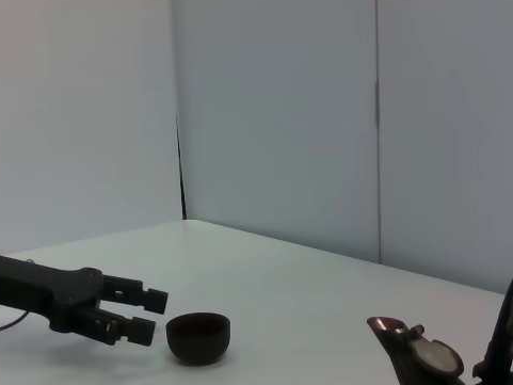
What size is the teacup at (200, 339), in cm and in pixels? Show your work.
True span ≈ 4.8 cm
Opposite edges: (167, 339), (229, 339)
Span in the image = 229 - 167 = 62 px
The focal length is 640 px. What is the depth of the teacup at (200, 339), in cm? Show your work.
Depth = focal length * true span / span in the image = 640 * 4.8 / 62 = 49.5 cm
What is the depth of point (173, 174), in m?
1.02
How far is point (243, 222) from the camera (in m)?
0.94
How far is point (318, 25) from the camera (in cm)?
74.9
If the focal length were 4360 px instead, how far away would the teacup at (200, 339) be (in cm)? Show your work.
Depth = focal length * true span / span in the image = 4360 * 4.8 / 62 = 337.5 cm
